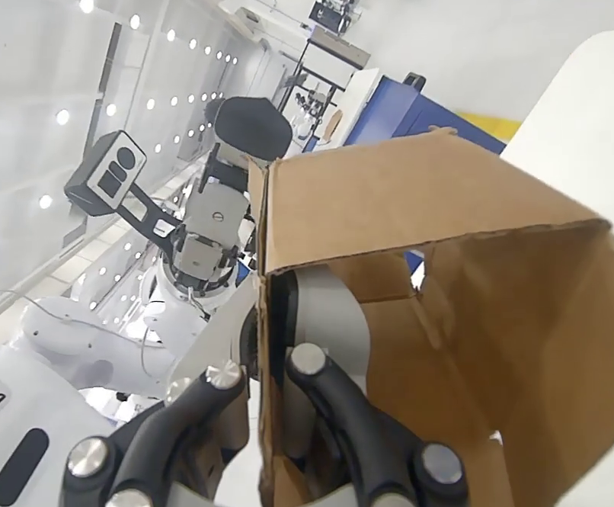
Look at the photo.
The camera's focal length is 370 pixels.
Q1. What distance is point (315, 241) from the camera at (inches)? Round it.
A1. Around 4 in

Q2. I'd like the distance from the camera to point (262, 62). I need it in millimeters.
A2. Around 6692 mm

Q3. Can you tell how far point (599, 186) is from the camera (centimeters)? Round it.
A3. Around 50 cm

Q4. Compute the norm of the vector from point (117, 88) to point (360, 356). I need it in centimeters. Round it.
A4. Around 619 cm

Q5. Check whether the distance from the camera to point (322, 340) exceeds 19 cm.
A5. No

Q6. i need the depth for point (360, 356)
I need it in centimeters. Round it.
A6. Around 9 cm

